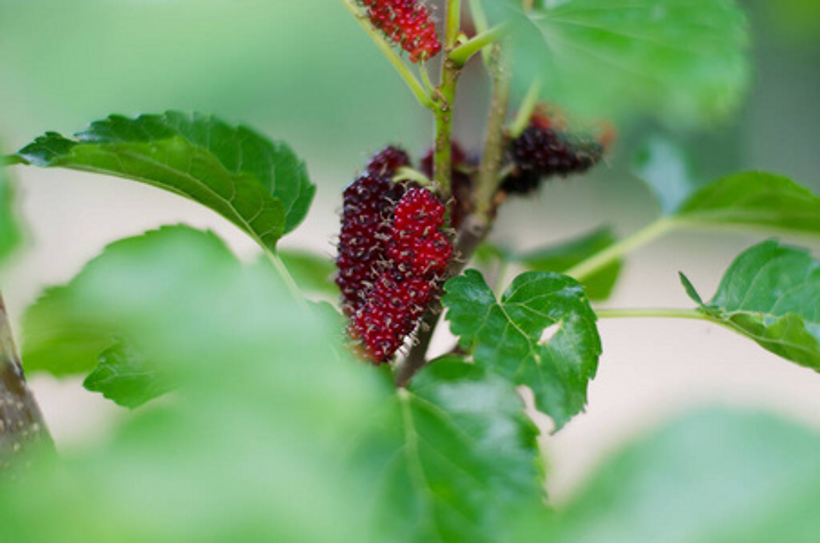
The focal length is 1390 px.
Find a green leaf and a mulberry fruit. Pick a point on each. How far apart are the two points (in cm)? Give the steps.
Green leaf: pixel (192, 167), depth ≈ 21.2 cm
Mulberry fruit: pixel (402, 276), depth ≈ 21.9 cm
Offset in the image plane ≈ 3.6 cm
Depth offset = 21.9 - 21.2 = 0.7 cm
Straight-line distance = √(offset in the image plane² + depth offset²) = √(3.6² + 0.7²) = 3.7 cm
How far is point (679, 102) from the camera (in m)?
0.18
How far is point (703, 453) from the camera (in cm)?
14.1
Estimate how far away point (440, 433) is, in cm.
19.4
